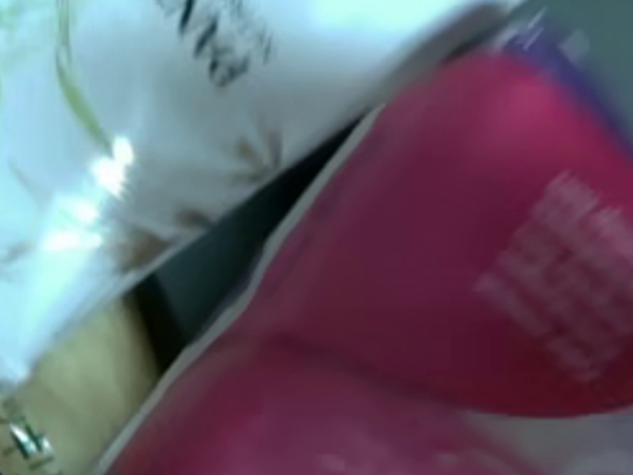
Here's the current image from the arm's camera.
**Question:** camera to the spot at pixel <44, 62> distance pls
(in cm) Return JSON.
**Answer:** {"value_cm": 13.4}

**Question:** Let me check the distance from the spot at pixel <514, 430> to the spot at pixel <44, 62>. (in cm) Return JSON.
**Answer:** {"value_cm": 9.0}

**Question:** Give the range difference of the spot at pixel <47, 93> relative to the spot at pixel <327, 466>. (in cm) Return JSON.
**Answer:** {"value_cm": 3.2}

